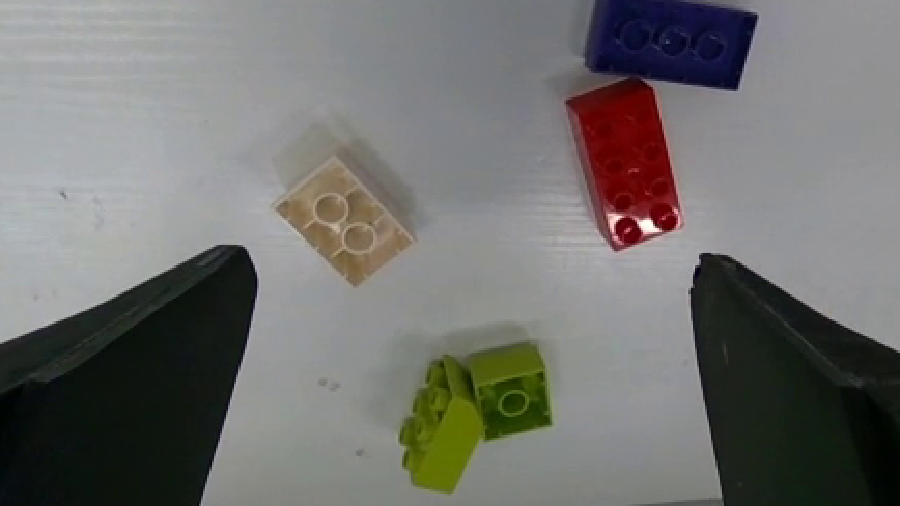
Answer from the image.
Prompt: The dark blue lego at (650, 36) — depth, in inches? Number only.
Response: 12.3

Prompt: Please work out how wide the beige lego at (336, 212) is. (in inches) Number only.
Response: 1.2

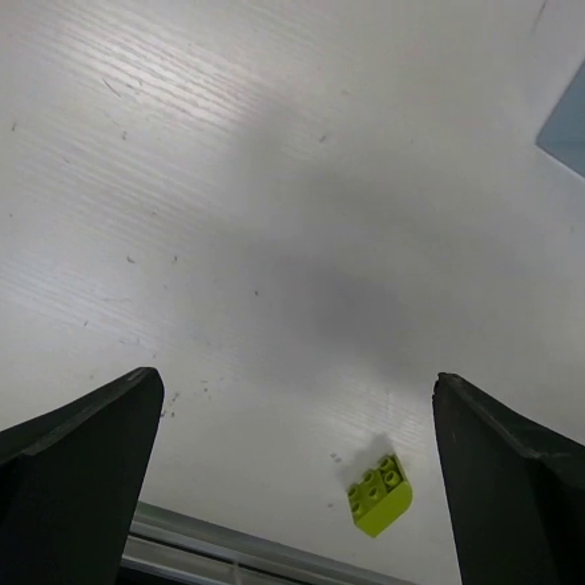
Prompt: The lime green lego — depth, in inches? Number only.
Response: 13.7

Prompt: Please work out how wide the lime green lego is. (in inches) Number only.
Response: 1.8

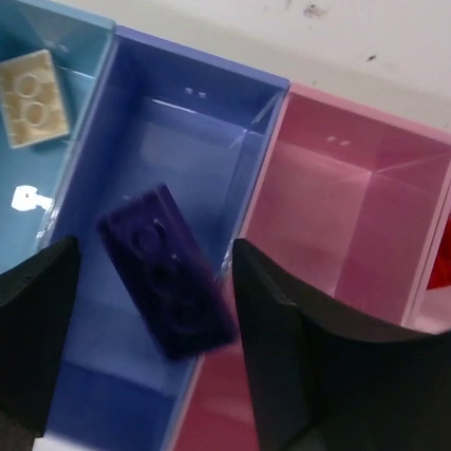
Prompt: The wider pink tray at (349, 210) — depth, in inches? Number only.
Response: 9.1

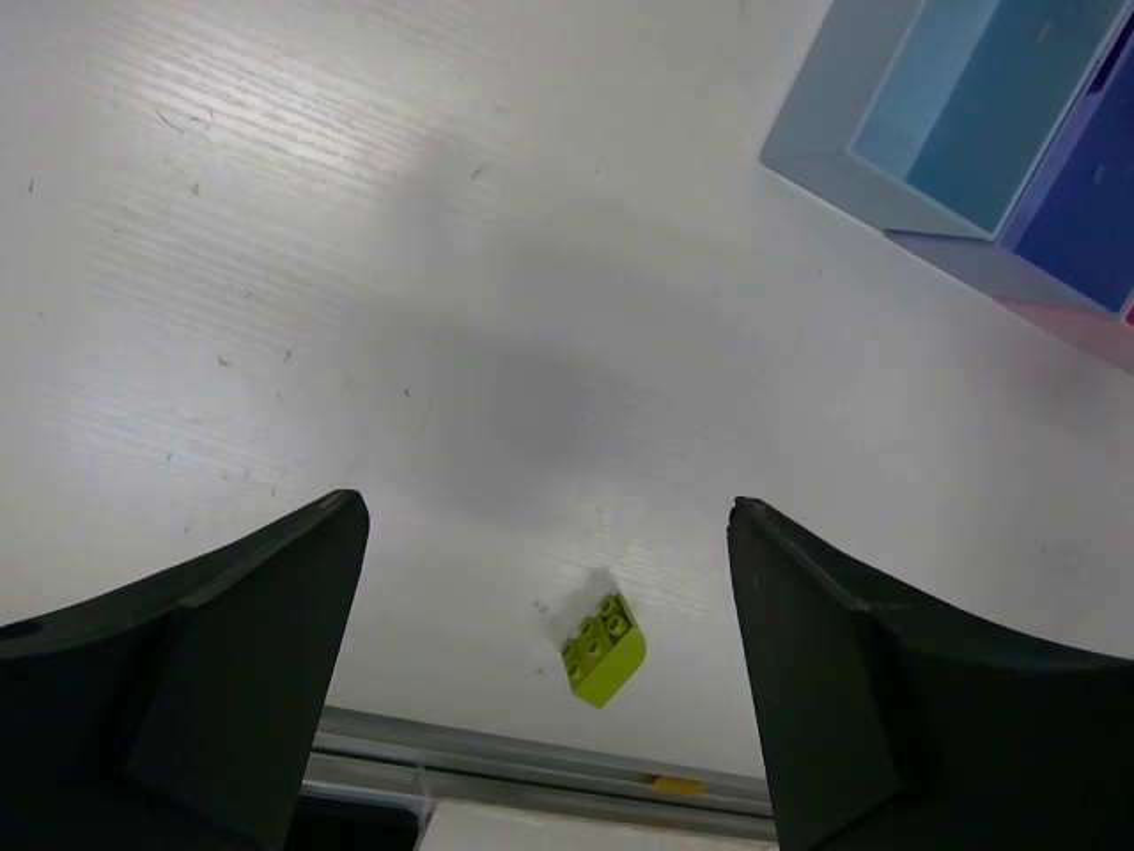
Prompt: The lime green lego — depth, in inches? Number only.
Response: 13.6

